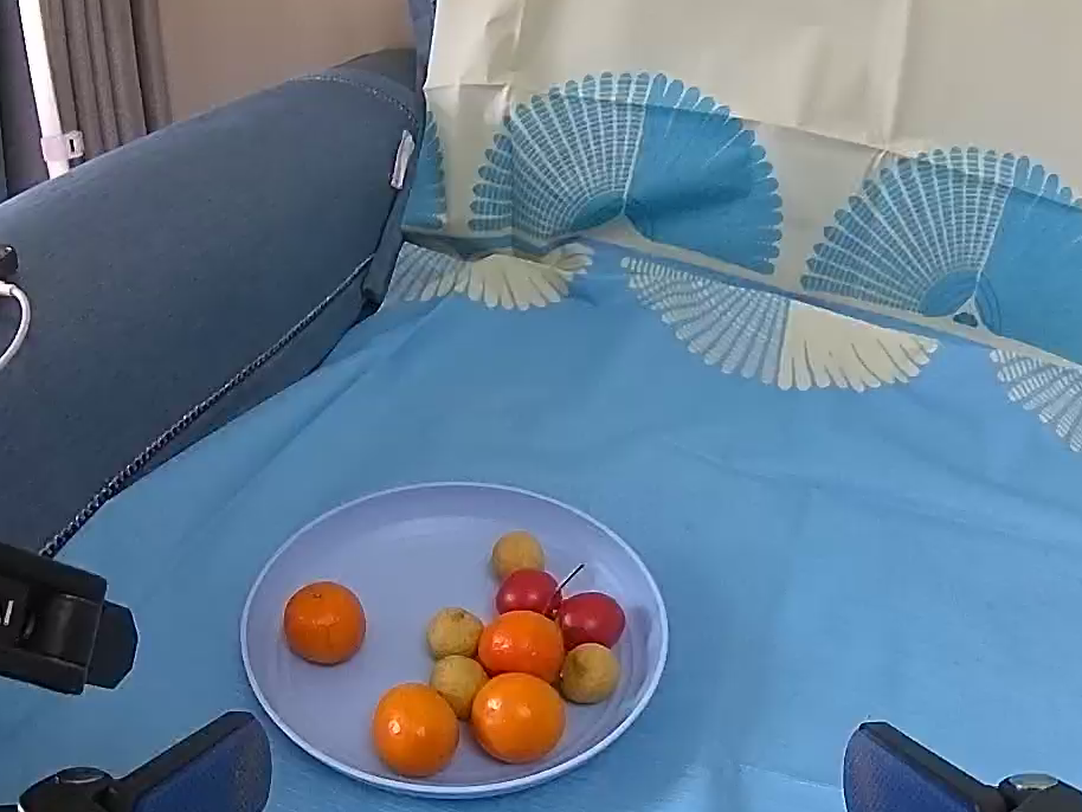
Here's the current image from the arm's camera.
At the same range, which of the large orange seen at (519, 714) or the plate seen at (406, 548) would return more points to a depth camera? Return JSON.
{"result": "the plate"}
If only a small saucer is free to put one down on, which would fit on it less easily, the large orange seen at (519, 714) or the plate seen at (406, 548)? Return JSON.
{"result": "the plate"}
